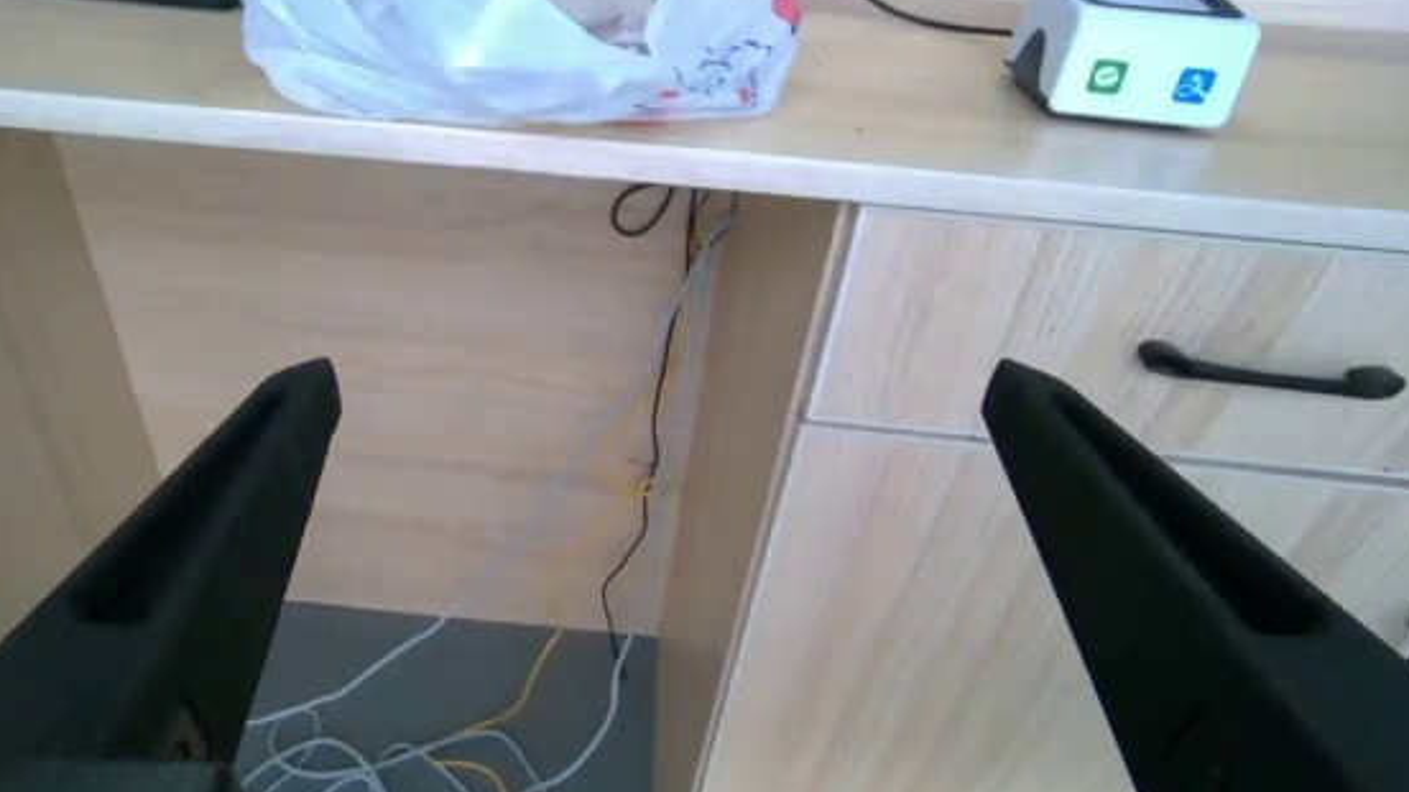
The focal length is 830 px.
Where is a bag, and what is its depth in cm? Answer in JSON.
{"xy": [598, 54], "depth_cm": 31.2}
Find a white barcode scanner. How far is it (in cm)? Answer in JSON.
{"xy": [1132, 44], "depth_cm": 42.5}
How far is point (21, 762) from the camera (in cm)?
6.4
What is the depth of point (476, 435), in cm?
108.8
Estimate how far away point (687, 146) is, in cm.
38.3
